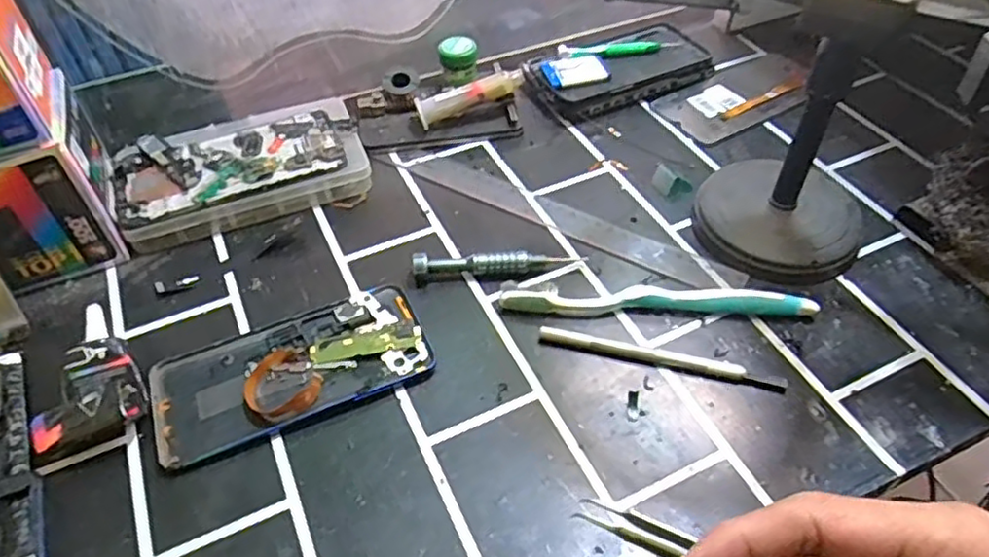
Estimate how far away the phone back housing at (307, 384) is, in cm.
38.8
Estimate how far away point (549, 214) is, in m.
0.471
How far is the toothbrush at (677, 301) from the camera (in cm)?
40.8
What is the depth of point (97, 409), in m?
0.352
